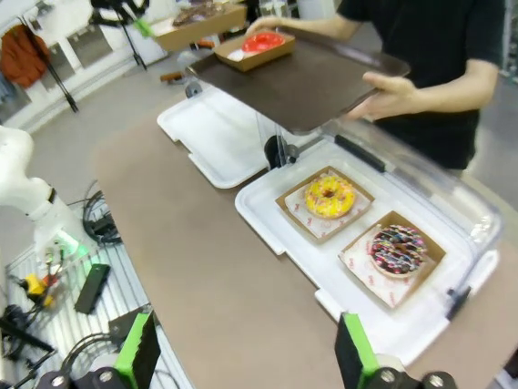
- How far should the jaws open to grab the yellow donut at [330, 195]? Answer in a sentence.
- The span of the yellow donut at [330, 195] from edge to edge is 9.4 cm.
